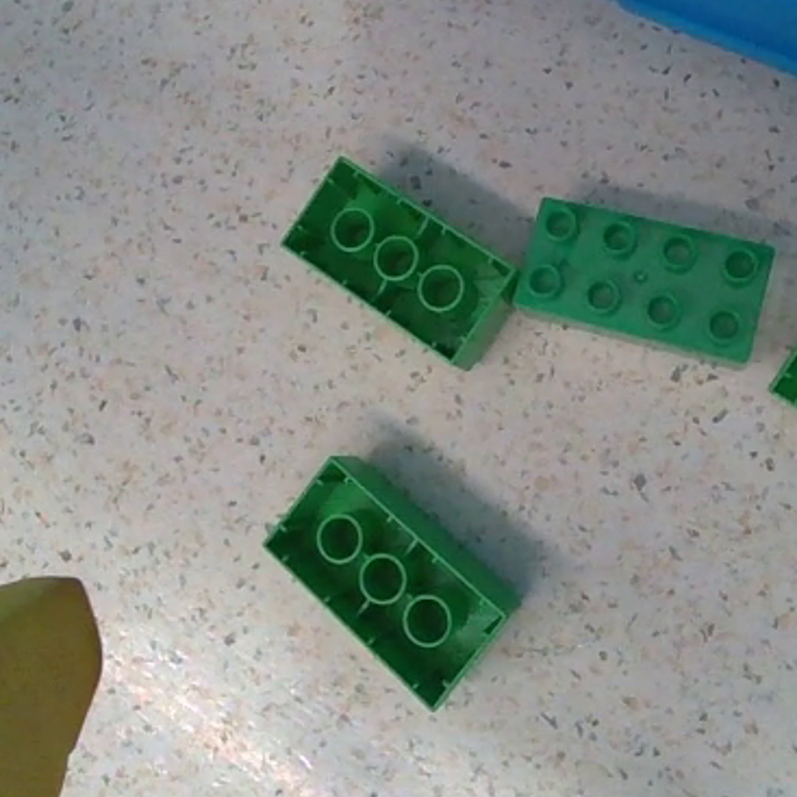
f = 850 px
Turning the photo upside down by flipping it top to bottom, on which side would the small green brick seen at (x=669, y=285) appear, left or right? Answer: Right
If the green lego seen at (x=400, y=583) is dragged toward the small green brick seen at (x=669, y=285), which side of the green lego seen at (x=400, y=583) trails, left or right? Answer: Left
